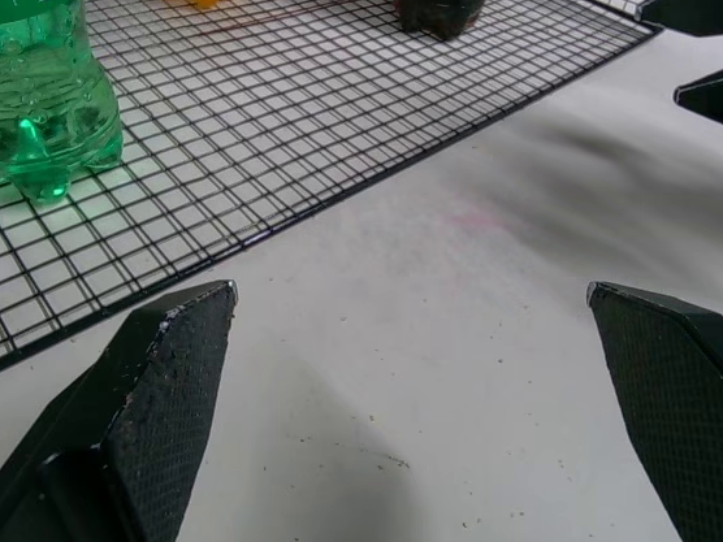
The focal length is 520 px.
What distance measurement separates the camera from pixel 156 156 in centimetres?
21.8

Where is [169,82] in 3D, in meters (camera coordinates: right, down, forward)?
(-0.097, -0.095, 0.256)

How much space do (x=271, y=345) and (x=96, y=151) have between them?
0.346 feet

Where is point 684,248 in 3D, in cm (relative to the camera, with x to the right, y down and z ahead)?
(13.5, -0.9, 21.1)

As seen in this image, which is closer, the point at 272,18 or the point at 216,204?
the point at 216,204

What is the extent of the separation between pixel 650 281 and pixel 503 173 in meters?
0.08

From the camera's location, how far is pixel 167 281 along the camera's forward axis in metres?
0.17

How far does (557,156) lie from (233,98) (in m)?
0.16

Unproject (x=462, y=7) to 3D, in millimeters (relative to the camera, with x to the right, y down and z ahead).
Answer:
(60, -159, 302)

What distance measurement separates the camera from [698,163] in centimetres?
25.6

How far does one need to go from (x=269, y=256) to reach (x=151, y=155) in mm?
79

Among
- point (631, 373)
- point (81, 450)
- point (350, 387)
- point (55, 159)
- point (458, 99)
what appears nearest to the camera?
point (81, 450)

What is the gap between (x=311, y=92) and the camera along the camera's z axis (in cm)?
26.2

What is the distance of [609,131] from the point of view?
0.27m

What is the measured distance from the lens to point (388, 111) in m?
0.26

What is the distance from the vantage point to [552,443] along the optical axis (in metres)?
0.15

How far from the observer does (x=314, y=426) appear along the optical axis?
5.67 inches

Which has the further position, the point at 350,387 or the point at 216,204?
the point at 216,204

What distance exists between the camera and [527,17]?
0.36 meters

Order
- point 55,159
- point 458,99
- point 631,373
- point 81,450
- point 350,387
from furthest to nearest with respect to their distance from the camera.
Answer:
1. point 458,99
2. point 55,159
3. point 350,387
4. point 631,373
5. point 81,450

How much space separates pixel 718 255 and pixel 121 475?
9.21 inches

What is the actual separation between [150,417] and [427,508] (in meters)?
0.09

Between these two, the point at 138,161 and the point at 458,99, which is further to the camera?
the point at 458,99
